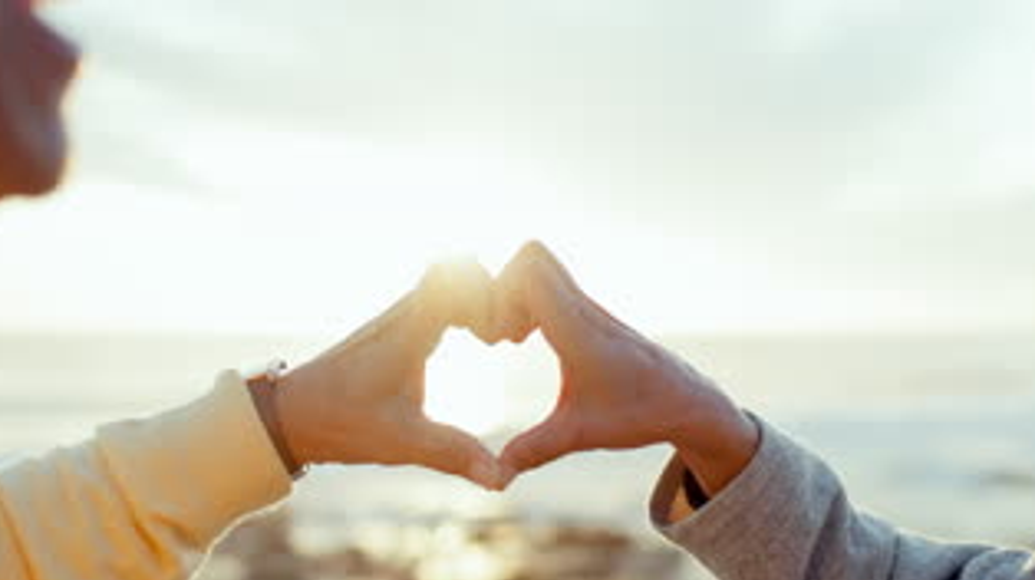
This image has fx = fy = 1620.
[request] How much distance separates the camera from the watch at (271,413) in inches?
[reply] Relative to the camera, the watch at (271,413) sits at a depth of 38.7 inches.
